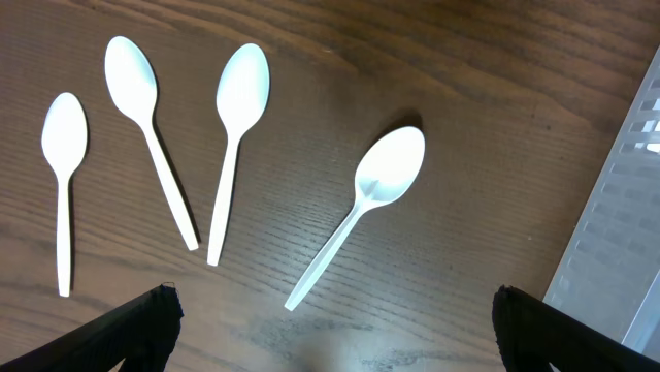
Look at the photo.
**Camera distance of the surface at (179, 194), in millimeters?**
about 259 mm

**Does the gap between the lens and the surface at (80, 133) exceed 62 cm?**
no

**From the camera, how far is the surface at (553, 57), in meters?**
about 0.218 m

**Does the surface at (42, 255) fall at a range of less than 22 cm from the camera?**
no

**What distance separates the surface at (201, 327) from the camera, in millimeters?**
about 277 mm

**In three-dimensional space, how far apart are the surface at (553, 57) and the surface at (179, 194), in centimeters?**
about 28.1 cm

